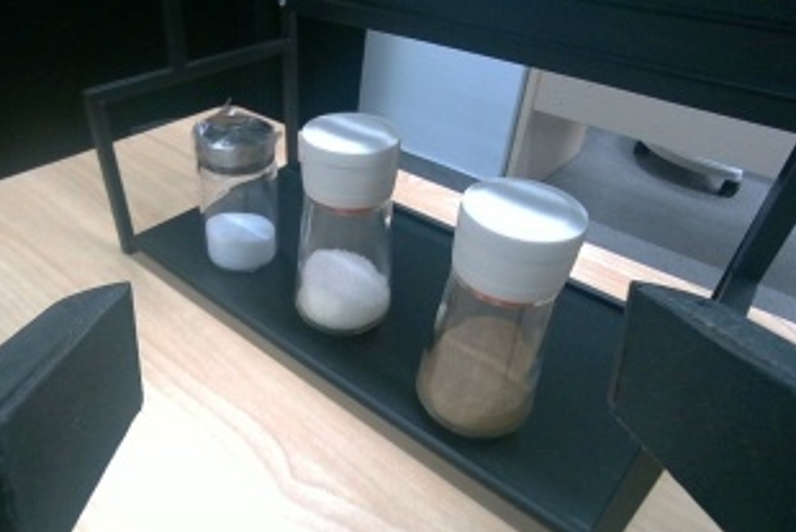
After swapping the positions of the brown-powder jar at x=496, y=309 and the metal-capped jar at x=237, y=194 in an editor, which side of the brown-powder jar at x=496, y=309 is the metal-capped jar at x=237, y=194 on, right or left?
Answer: right
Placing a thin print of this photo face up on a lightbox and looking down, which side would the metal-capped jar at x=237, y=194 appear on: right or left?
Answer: left
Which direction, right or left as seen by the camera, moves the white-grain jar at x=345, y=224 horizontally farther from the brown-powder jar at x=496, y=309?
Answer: left
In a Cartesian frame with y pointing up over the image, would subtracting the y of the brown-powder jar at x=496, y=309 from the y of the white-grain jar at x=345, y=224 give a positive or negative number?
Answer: positive
